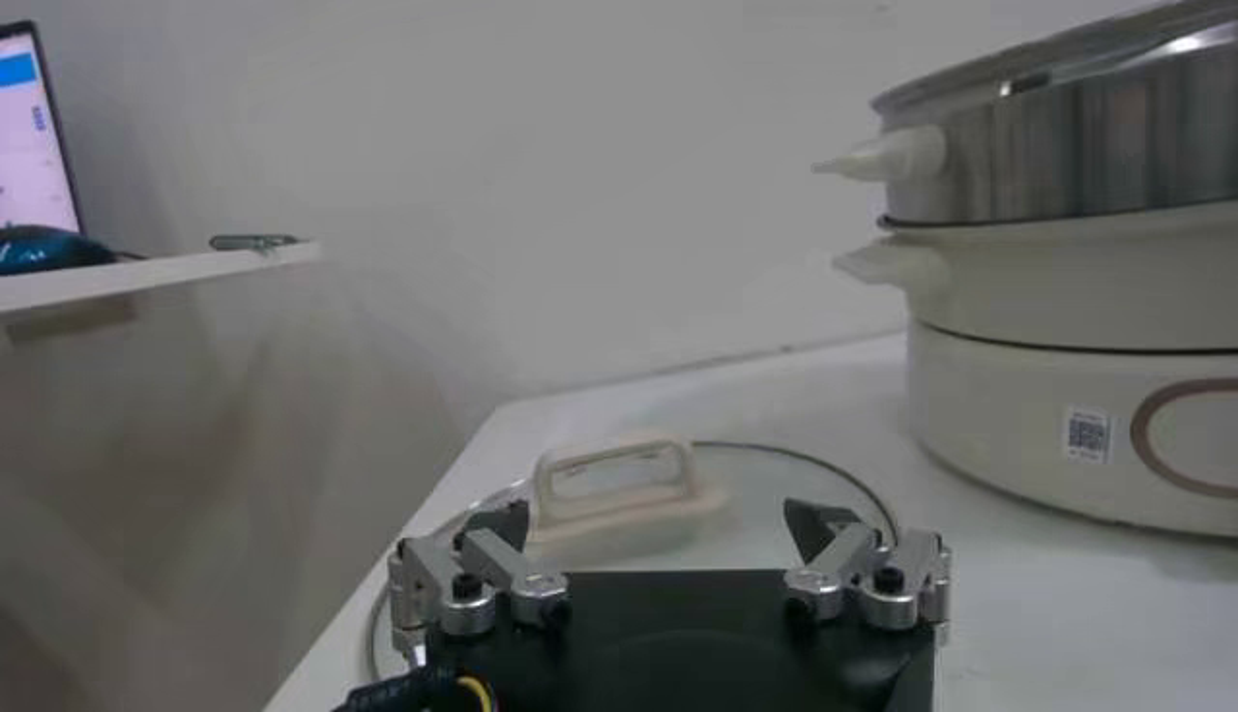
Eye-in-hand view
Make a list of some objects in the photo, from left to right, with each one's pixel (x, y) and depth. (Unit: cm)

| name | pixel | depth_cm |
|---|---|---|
| blue computer mouse | [29, 248] | 40.4 |
| small grey metal object | [223, 242] | 51.6 |
| glass pot lid | [637, 502] | 34.9 |
| white electric steamer pot | [1061, 219] | 26.0 |

